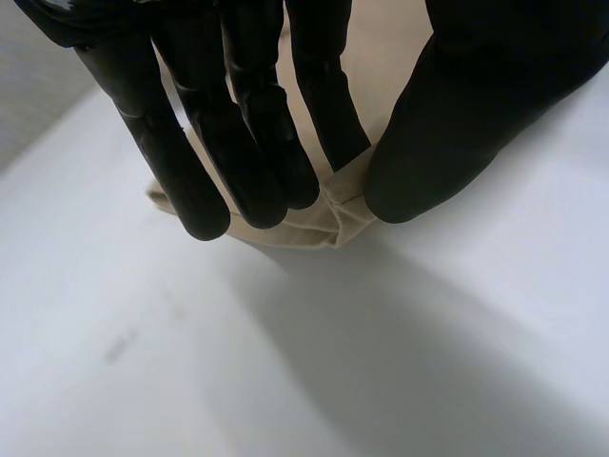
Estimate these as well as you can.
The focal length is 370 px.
**Question:** If I'm looking through this camera, how far away is the spot at x=0, y=116, in centimetres? Answer in JSON.
**Answer:** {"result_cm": 60}

**Question:** What's the spatial distance between the spot at x=0, y=116 and the spot at x=2, y=158, in centimetres? Answer in JSON.
**Answer:** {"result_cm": 7}

**Question:** So how far away from us is the spot at x=2, y=158 in this picture, in centimetres? Answer in JSON.
**Answer:** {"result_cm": 62}

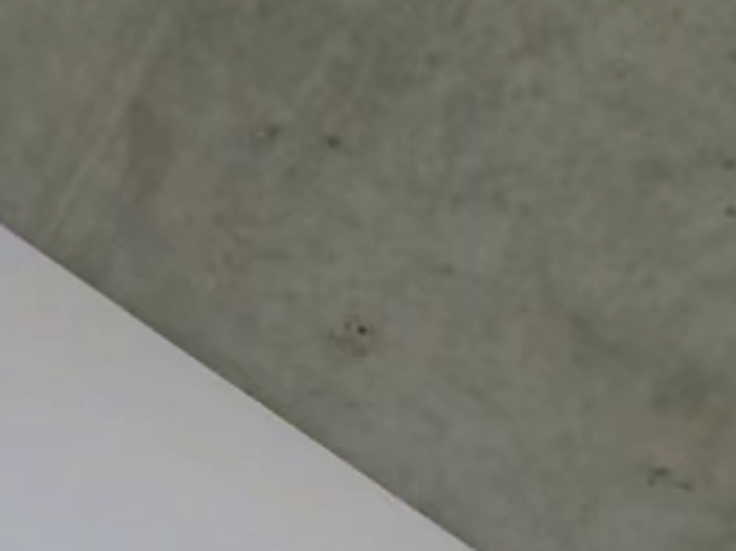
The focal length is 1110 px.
**Question:** If I'm looking through this camera, how far away is the spot at x=493, y=156, in centimetres? Answer in JSON.
**Answer:** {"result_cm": 66}

**Question:** What's the spatial distance between the spot at x=493, y=156 and the spot at x=422, y=389, in centimetres? Answer in JSON.
**Answer:** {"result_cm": 15}

**Question:** So how far away from us is the spot at x=405, y=257 in this picture, in centimetres? Answer in JSON.
**Answer:** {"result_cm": 69}

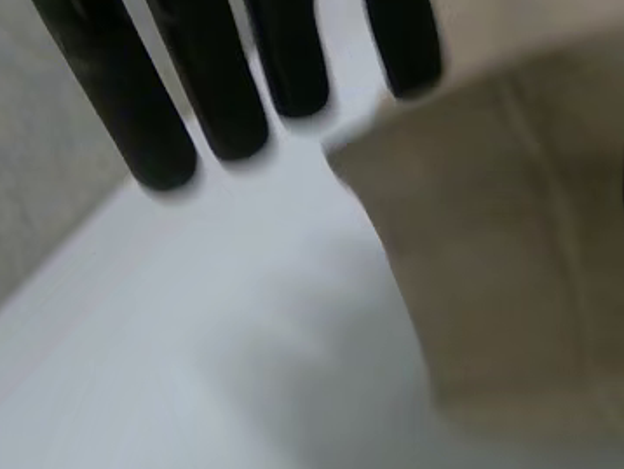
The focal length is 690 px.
**Question:** If I'm looking through this camera, how far away is the spot at x=67, y=119, in centimetres? Answer in JSON.
**Answer:** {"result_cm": 52}

**Question:** What's the spatial distance between the spot at x=159, y=68 and the spot at x=2, y=119, in centimetres? Answer in JSON.
**Answer:** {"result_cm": 12}

**Question:** So how far away from us is the spot at x=79, y=208 in this picture, in centimetres? Answer in JSON.
**Answer:** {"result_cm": 54}

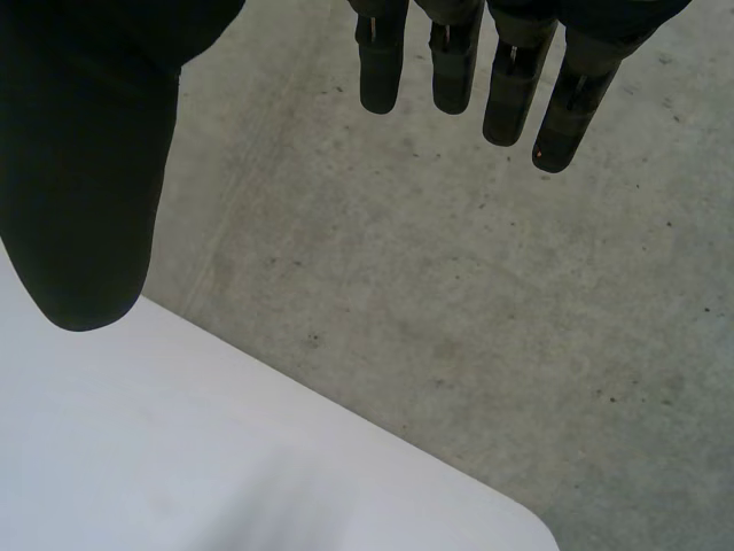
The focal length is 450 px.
**Question:** If I'm looking through this camera, how far away is the spot at x=203, y=395, in centimetres? Answer in JSON.
**Answer:** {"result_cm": 55}

**Question:** What's the spatial distance between the spot at x=411, y=51 and the spot at x=203, y=395, in centimetres? Answer in JSON.
**Answer:** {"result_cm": 54}

**Question:** So how far away from us is the spot at x=411, y=51 in this picture, in centimetres? Answer in JSON.
**Answer:** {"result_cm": 64}

